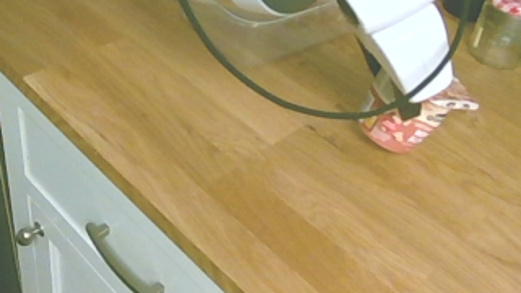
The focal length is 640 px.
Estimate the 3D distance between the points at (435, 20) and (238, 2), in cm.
15.1
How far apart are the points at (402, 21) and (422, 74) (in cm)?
4.5
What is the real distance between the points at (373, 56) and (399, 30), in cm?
17.6
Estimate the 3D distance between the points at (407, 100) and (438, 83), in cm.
9.3
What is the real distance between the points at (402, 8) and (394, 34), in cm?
2.2
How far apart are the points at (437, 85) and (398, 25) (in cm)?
6.2
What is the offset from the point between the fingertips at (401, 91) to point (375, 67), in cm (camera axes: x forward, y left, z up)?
1.2, 2.2, 2.4
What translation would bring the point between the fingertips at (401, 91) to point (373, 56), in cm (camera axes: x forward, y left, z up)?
0.2, 2.7, 3.5
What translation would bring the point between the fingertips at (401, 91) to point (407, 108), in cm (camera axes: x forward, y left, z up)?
-4.4, 0.7, -1.4
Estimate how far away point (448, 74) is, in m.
0.48
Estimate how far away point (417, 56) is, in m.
0.46
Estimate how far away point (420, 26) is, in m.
0.46
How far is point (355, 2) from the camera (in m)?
0.46
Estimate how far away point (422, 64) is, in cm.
46.8
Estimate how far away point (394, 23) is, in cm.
46.0
